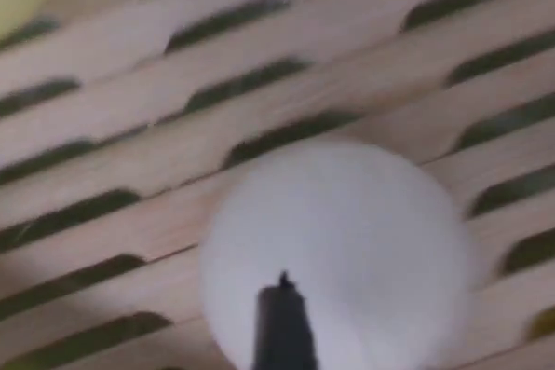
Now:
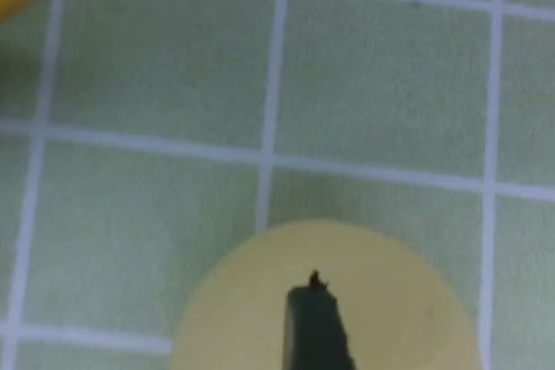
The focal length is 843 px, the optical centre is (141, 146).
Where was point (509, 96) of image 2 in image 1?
out of view
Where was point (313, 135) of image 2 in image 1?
out of view
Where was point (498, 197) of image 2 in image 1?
out of view
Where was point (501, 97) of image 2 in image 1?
out of view
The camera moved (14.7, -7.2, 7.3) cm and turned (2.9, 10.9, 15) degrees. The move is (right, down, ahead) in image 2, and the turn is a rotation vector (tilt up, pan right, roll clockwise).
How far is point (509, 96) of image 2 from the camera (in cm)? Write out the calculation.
Match in image 1: out of view, so can't triangulate
Depth by eye ≈ 18.7 cm
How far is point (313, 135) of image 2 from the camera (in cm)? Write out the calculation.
Match in image 1: out of view, so can't triangulate
Depth by eye ≈ 18.3 cm
